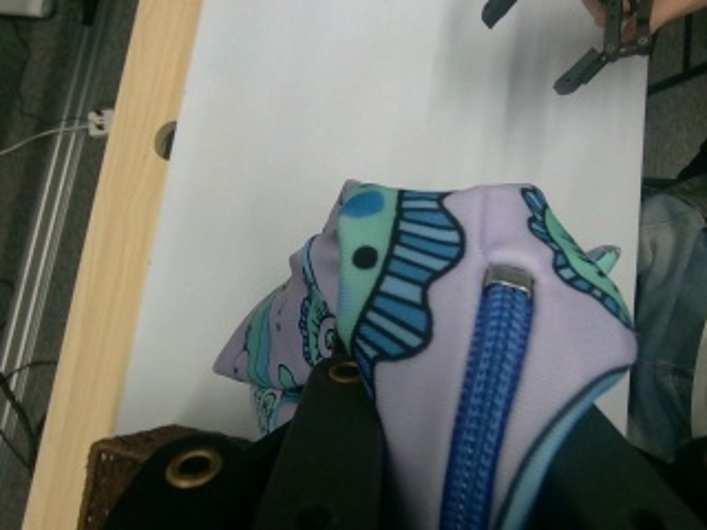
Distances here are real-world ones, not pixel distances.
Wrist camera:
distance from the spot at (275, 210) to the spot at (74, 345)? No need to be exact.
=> about 0.28 m
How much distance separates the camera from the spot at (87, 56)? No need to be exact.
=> about 1.39 m
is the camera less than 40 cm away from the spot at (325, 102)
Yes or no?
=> no
